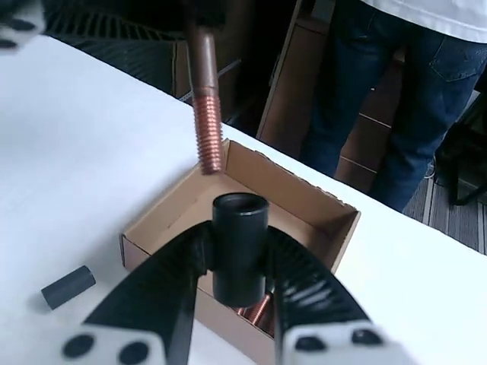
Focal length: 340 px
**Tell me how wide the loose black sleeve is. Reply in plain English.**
In reality, the loose black sleeve is 1.8 centimetres wide.

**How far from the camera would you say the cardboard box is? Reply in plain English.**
The cardboard box has a depth from the camera of 35.2 centimetres.

